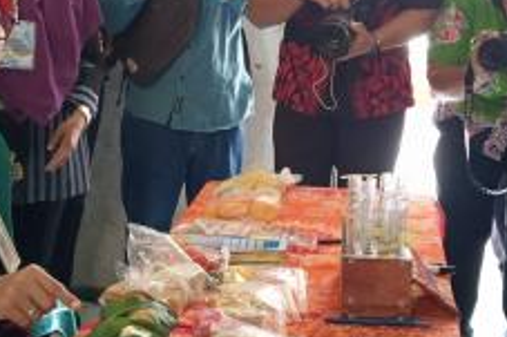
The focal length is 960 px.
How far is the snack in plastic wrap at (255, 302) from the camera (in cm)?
134.3
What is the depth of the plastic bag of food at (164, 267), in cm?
142.8
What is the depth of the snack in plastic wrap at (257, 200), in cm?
194.4
